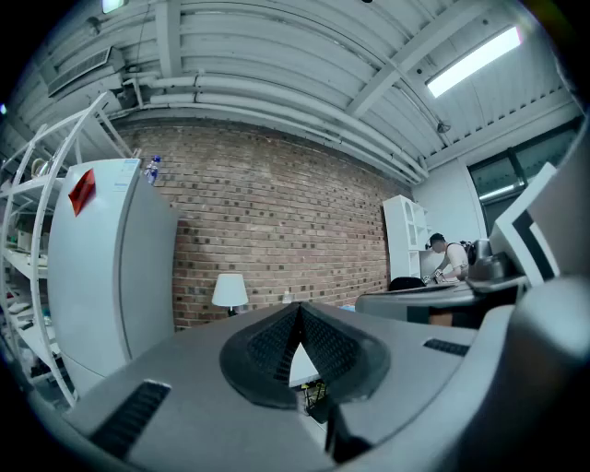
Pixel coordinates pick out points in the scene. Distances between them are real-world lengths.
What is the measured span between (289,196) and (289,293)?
807 mm

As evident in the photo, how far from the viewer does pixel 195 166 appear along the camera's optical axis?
3.045 ft

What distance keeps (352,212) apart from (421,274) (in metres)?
1.36

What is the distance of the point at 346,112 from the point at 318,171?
0.84 metres

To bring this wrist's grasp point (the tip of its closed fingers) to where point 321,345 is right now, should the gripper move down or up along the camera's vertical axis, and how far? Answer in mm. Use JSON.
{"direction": "down", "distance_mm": 20}

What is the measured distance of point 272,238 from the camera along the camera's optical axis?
1073mm

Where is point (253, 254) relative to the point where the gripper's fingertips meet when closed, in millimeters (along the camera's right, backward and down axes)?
(-317, -887, 110)

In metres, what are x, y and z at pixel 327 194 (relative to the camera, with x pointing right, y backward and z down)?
(0.322, -1.362, -0.392)

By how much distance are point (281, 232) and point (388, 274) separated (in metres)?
1.42

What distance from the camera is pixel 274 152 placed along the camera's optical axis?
122.5cm

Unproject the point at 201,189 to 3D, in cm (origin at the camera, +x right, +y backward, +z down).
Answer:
(-72.2, -92.5, -33.2)

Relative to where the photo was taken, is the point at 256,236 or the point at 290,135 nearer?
the point at 256,236

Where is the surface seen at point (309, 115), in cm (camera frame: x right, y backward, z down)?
(13.0, -111.3, -113.5)

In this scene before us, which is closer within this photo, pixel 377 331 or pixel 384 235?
pixel 377 331

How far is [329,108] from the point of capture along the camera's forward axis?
1035 millimetres

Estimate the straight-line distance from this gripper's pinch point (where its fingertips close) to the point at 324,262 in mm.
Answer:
1138

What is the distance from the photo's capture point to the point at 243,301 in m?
0.74

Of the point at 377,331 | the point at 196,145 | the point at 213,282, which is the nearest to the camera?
the point at 377,331

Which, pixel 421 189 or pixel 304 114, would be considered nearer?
pixel 304 114

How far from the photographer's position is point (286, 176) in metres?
1.22

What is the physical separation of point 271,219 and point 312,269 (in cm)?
53.9

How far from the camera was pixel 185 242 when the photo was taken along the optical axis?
2.711ft

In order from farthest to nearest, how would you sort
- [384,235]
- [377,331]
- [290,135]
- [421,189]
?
[421,189], [384,235], [290,135], [377,331]

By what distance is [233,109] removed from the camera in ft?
3.08

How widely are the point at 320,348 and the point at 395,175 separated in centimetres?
281.6

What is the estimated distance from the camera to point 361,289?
1309 mm

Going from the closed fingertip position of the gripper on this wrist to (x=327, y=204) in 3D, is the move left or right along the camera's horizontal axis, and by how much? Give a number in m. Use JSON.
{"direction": "right", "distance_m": 0.305}
